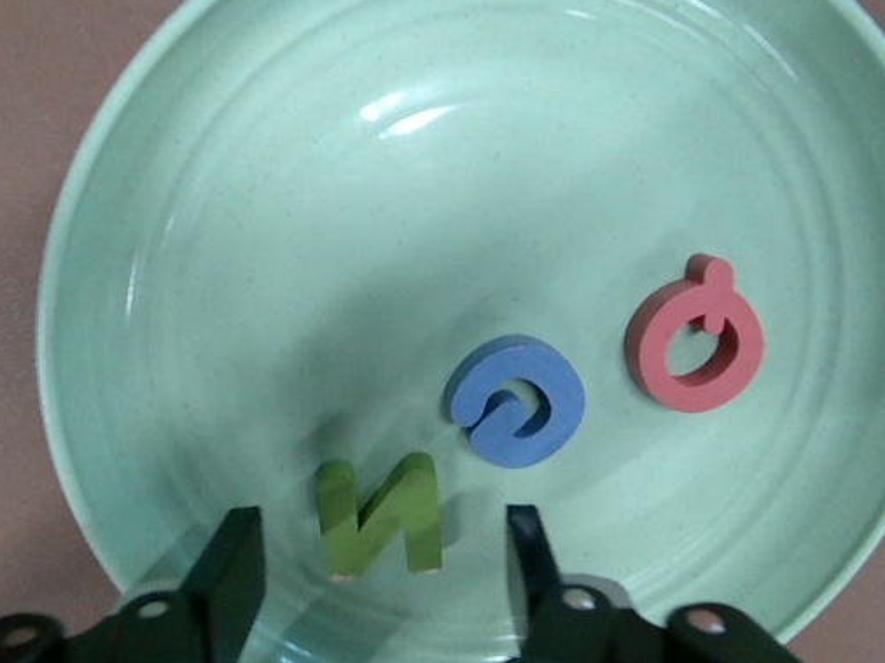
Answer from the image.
Horizontal and vertical move so the jaws point at the blue letter at (513,399)? Give it in centimeters. Just the number. Positive means right and down.
(3.1, -3.4)
If the end effector wanted to touch the mint plate at (212,216), how should it shift along each of its own axes? Give it in centimeters. Just the number. Positive means right and down and forward.
(-3.6, -7.7, -0.6)
Should you shift left or right to be lined up with the red letter at (696,343)?
right
My hand camera: how far up or down to the red letter at (696,343) from my aim? Give it in centimeters. Just the number. Count down as positive.
-4.6
Find the distance between the blue letter at (513,399) and the camera. Give it in centimeters. Just the number.
16.1
